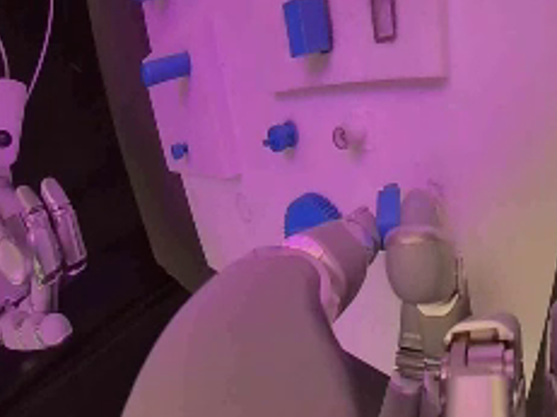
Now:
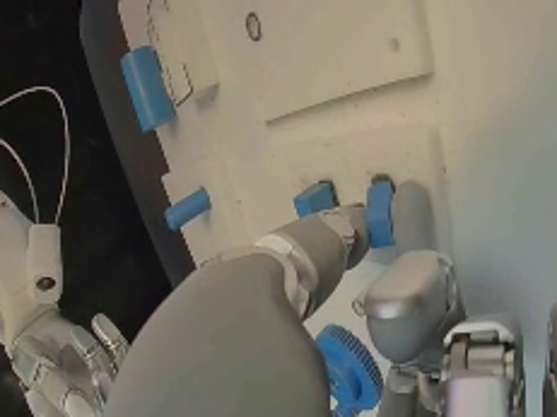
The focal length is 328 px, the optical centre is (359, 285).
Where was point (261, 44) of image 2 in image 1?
out of view
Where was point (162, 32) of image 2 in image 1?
out of view
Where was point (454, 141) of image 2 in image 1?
out of view
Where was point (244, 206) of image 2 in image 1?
[225, 66]
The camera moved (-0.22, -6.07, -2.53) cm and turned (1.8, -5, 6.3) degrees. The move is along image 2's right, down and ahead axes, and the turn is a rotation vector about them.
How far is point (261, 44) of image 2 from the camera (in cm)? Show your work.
Match in image 1: out of view, so can't triangulate
Depth ~ 14.5 cm
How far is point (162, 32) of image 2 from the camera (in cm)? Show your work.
Match in image 1: out of view, so can't triangulate
Depth ~ 18.3 cm
